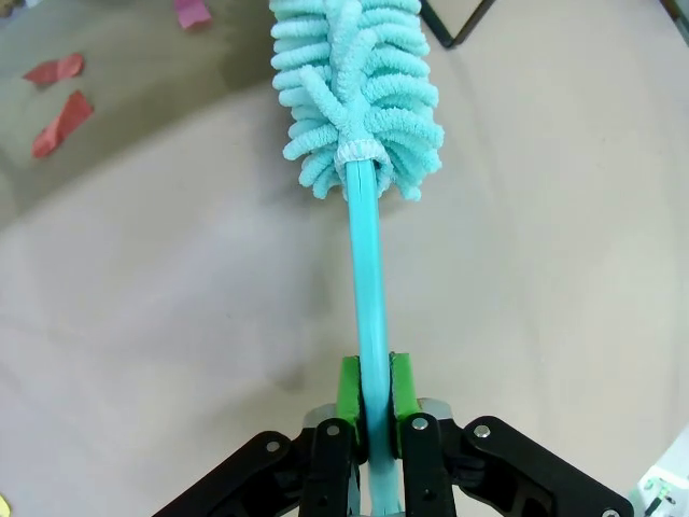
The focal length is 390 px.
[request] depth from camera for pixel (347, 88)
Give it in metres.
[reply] About 0.120 metres
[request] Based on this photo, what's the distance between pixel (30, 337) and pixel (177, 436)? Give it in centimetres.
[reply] About 11.1 centimetres
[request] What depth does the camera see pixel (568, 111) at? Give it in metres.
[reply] About 0.256 metres
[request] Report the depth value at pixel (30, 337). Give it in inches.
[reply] About 7.0 inches
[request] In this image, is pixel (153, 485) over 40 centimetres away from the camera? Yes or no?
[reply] No
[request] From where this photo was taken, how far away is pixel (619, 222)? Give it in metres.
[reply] About 0.257 metres
